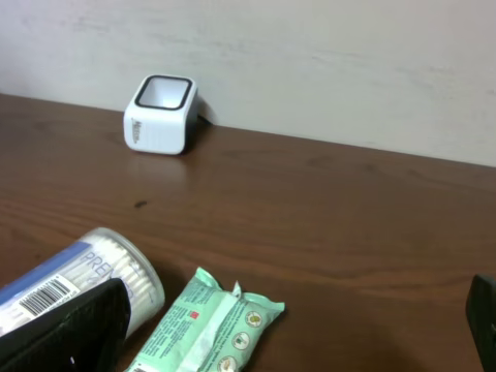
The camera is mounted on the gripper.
Query: How far to the side of the end effector does the pale green wipes packet @ (216,320) lie (centimetres)?
Result: Close to 5.5 cm left.
Query: Looking down the gripper's axis, how far ahead of the tips is the pale green wipes packet @ (216,320) (centimetres)?
Result: About 10.4 cm.
Query: Per the end effector's camera, does it need to go up or down to point at the pale green wipes packet @ (216,320)?
Result: Go down to aim at the pale green wipes packet @ (216,320).
